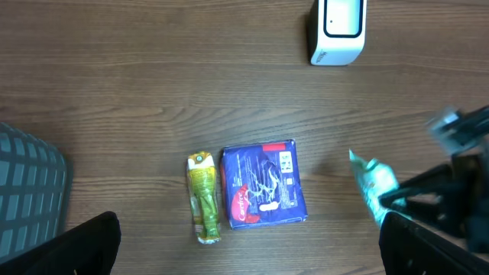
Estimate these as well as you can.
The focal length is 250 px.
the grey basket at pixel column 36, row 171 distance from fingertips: 34.4 cm
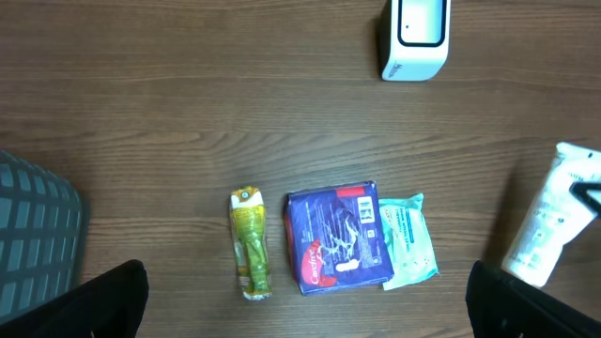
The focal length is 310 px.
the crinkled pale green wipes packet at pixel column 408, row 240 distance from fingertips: 36.1 cm
